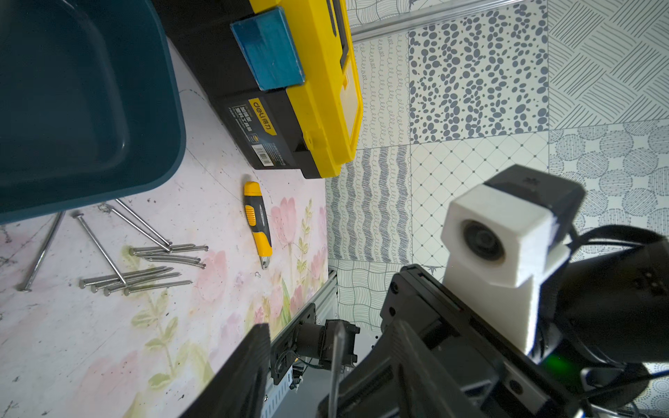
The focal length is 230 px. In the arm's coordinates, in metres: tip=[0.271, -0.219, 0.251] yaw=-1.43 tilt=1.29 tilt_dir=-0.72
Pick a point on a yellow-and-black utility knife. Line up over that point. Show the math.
Yellow-and-black utility knife: pixel (254, 205)
Going straight down, the gripper lands at: (39, 300)
Error right in the image ≈ 0.212 m
Error up in the image ≈ 0.108 m
Image right, in the arm's axes = (cos(yaw), sin(yaw)) = (cos(-1.43), sin(-1.43)) = (0.140, -0.990)
Image up, in the arm's axes = (-sin(yaw), cos(yaw)) = (0.990, 0.140)
Move = error right · image right + error up · image up = 0.212 · (0.140, -0.990) + 0.108 · (0.990, 0.140) = (0.137, -0.195) m
Target = tip + move = (0.271, -0.219) + (0.137, -0.195) = (0.408, -0.414) m
Length of the move = √(0.137² + (-0.195)²) = 0.238 m
Lined up already (within 0.02 m)? 0.238 ≥ 0.02, so no
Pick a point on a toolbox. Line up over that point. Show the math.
Toolbox: pixel (266, 53)
Going straight down, the gripper lands at: (39, 300)
Error right in the image ≈ 0.070 m
Error up in the image ≈ 0.219 m
Image right, in the arm's axes = (cos(yaw), sin(yaw)) = (cos(-1.43), sin(-1.43)) = (0.140, -0.990)
Image up, in the arm's axes = (-sin(yaw), cos(yaw)) = (0.990, 0.140)
Move = error right · image right + error up · image up = 0.070 · (0.140, -0.990) + 0.219 · (0.990, 0.140) = (0.227, -0.039) m
Target = tip + move = (0.271, -0.219) + (0.227, -0.039) = (0.498, -0.258) m
Length of the move = √(0.227² + (-0.039)²) = 0.230 m
Lined up already (within 0.02 m)? 0.230 ≥ 0.02, so no
